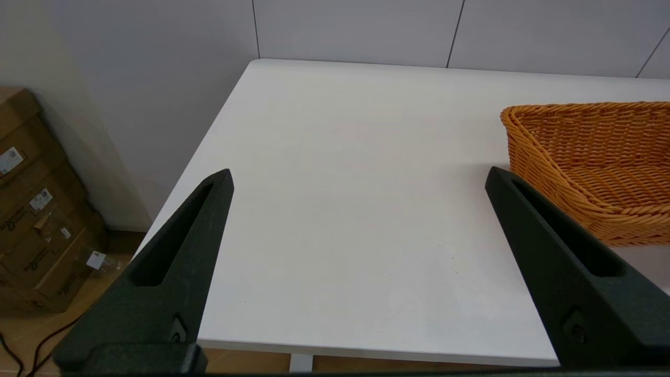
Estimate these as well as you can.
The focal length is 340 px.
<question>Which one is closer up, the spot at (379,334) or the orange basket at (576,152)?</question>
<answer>the spot at (379,334)</answer>
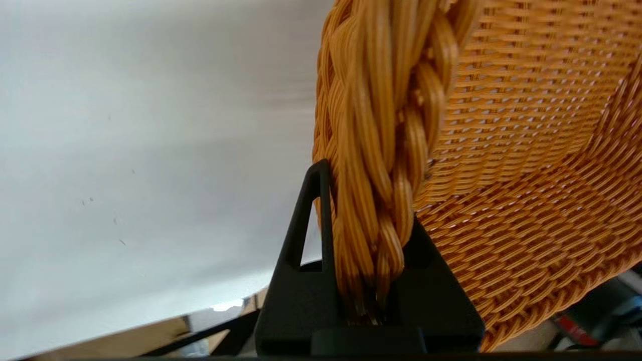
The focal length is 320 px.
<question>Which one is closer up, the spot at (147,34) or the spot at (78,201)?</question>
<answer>the spot at (147,34)</answer>
